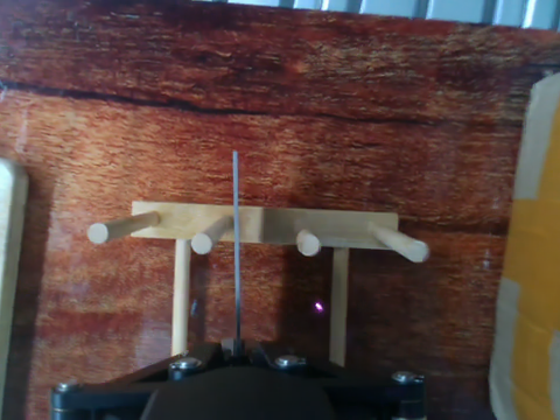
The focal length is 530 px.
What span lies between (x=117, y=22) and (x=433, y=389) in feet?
0.965

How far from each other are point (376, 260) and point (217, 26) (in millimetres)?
172

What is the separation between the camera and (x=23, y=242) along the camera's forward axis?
0.320 metres

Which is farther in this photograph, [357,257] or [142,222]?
[357,257]

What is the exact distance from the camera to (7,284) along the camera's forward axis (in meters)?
0.308

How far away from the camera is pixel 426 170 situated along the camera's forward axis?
0.323 metres

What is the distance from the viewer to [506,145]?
12.73 inches

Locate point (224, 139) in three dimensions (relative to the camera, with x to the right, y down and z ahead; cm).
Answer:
(-3.4, -4.3, 32.0)

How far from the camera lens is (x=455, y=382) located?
1.077 ft

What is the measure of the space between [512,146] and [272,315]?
0.176 m

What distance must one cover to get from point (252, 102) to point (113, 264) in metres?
0.132

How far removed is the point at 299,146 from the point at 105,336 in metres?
0.168

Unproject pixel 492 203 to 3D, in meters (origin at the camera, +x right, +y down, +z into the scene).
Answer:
(0.127, -0.004, 0.325)

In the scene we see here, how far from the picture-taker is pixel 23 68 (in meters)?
0.315

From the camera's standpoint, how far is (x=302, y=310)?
32.4 centimetres

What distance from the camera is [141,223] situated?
275mm

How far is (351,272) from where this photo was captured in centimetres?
32.4

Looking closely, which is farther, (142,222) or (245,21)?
(245,21)

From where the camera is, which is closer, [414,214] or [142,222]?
[142,222]

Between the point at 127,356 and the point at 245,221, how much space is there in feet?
0.370

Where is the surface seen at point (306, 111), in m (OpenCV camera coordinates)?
(0.016, -0.060, 0.320)
